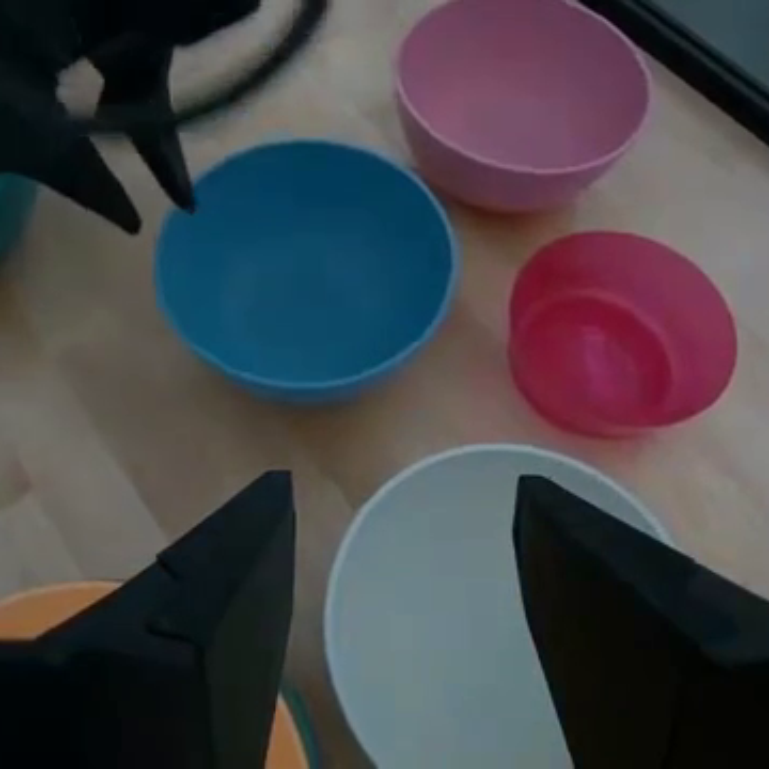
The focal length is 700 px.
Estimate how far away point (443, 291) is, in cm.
34.3
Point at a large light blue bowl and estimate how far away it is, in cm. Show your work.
Position in the image: (310, 263)
Endpoints: (211, 361), (403, 169)
Span in the image = √((403 − 211)² + (361 − 169)²) = 272 px
True span ≈ 14.5 cm
Distance = focal length × true span / span in the image = 700 × 14.5 / 272 = 37.3 cm
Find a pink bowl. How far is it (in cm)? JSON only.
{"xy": [618, 312], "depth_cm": 41.8}
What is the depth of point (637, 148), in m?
0.479
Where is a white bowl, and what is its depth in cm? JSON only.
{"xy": [438, 682], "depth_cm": 32.6}
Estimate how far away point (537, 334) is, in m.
0.411
